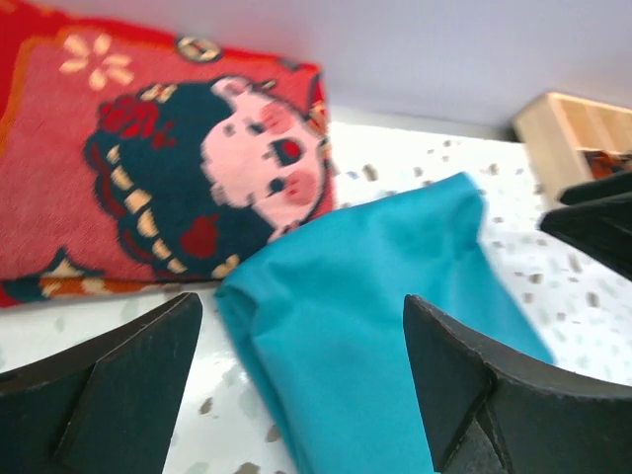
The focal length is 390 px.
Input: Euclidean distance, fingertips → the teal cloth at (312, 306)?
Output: 4.4 in
